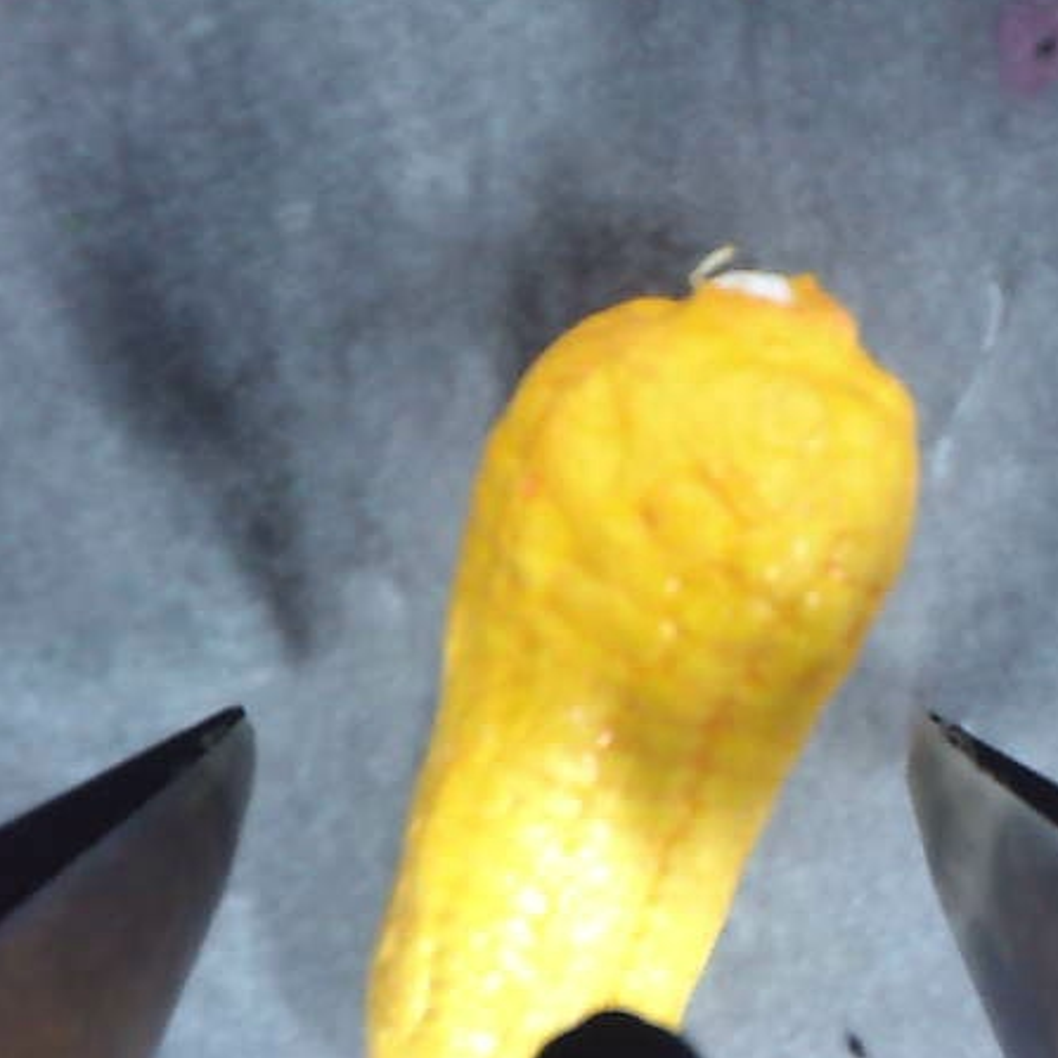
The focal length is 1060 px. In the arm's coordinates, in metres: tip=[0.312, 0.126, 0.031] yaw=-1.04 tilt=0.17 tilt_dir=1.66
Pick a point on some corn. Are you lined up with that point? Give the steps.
Corn: pixel (654, 680)
Where the gripper would land: (609, 787)
Error right in the picture ≈ 0.006 m
Error up in the picture ≈ 0.023 m
Picture right, in the arm's axes = (cos(yaw), sin(yaw)) = (cos(-1.04), sin(-1.04)) = (0.506, -0.862)
Picture up, in the arm's axes = (-sin(yaw), cos(yaw)) = (0.862, 0.506)
Move = error right × picture right + error up × picture up = 0.006 × (0.506, -0.862) + 0.023 × (0.862, 0.506) = (0.023, 0.006) m
New position = tip + move = (0.312, 0.126) + (0.023, 0.006) = (0.335, 0.132) m
Distance to move = √(0.023² + 0.006²) = 0.024 m
Lined up (within 0.02 m)? 0.024 ≥ 0.02, so no
